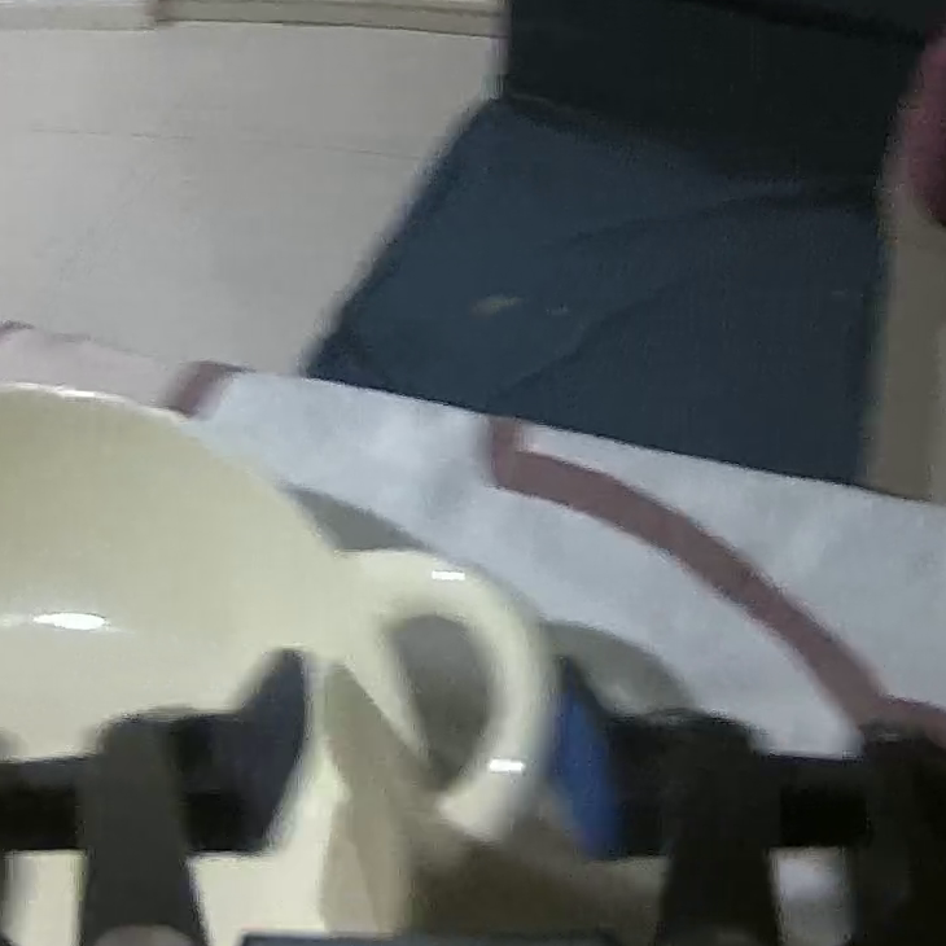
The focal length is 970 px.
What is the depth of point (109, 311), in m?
1.311
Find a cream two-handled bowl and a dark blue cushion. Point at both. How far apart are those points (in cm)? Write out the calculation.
Cream two-handled bowl: at (27, 565), depth ≈ 20.0 cm
Dark blue cushion: at (590, 277), depth ≈ 74.8 cm
Difference across the image ≈ 27.2 cm
Depth difference = 74.8 - 20.0 = 54.8 cm
Distance = sqrt(difference across the image^2 + depth difference^2) = sqrt(27.2^2 + 54.8^2) = 61.2 cm
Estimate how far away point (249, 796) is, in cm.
8.9
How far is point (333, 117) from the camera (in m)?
1.570
